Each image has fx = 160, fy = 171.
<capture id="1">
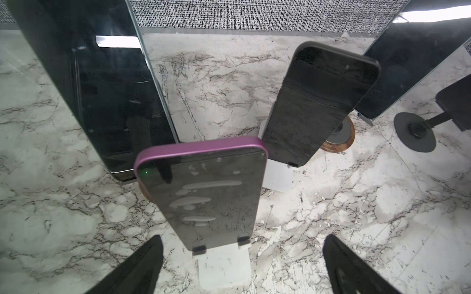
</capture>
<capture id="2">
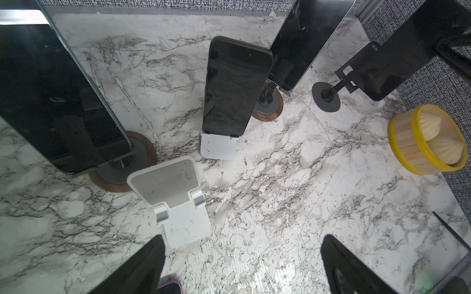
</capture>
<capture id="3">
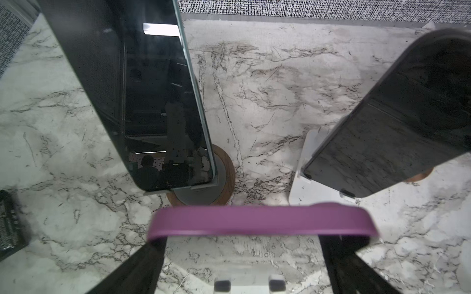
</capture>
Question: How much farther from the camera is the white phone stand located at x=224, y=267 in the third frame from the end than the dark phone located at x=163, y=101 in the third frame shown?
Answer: 97 millimetres.

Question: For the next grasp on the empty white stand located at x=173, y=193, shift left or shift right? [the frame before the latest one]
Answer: Left.

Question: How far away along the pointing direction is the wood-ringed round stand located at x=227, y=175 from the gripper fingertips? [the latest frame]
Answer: About 120 millimetres.

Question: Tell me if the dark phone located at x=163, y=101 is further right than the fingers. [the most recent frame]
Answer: No.

